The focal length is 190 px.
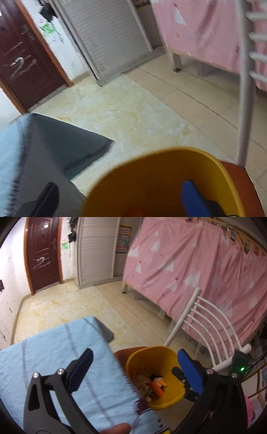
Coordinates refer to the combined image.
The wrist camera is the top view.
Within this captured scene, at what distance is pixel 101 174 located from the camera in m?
1.132

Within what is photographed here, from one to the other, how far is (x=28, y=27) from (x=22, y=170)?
2.550 metres

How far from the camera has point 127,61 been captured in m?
2.191

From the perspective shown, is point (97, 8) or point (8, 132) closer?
point (8, 132)

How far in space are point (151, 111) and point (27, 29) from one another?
1.998 meters

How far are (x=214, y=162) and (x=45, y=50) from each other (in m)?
2.557

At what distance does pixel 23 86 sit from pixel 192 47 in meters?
2.266

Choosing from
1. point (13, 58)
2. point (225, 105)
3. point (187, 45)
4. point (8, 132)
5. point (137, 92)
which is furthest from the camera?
point (13, 58)

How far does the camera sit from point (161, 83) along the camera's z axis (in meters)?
1.720

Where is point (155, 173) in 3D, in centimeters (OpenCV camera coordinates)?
(3.8, 10.8, 29.8)

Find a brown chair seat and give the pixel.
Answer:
(243, 186)

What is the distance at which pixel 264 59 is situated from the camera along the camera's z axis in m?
0.255

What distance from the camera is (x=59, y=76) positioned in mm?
2523

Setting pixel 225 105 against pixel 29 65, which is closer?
pixel 225 105

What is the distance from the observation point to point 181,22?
4.258ft

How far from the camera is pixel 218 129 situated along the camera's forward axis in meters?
1.073

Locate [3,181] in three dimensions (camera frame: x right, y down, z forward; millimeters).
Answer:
(-167, 89, 182)

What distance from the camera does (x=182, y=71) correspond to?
5.791 ft
